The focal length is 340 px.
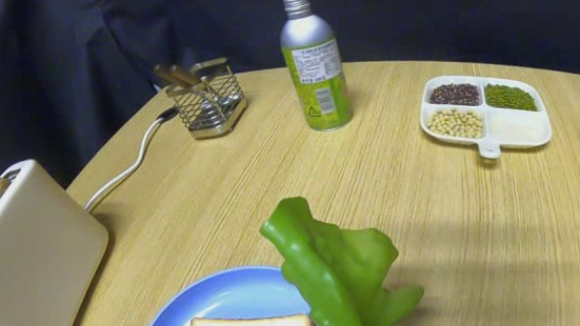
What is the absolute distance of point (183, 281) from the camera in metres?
0.332

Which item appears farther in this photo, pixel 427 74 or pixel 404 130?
pixel 427 74

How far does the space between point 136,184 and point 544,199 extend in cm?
55.0

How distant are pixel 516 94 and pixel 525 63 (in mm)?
195

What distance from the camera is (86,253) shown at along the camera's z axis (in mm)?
360

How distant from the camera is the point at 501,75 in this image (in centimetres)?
45.2

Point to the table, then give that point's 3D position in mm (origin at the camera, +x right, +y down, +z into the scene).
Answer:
(572, 280), at (225, 101, 193)

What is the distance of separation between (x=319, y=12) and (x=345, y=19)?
0.192 ft

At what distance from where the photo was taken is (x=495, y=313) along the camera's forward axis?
0.201 m

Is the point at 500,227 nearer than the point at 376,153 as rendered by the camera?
Yes

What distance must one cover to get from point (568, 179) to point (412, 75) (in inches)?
12.60

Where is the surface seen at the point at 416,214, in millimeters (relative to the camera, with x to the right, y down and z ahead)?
(117, 53, 304)

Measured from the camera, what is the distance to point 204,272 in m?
0.332

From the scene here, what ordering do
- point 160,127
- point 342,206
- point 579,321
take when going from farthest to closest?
1. point 160,127
2. point 342,206
3. point 579,321

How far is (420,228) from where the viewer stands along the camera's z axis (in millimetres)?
289

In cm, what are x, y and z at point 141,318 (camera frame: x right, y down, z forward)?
(-16.7, 17.6, 30.9)

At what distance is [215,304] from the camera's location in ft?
0.888

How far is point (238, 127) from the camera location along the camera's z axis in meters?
0.538
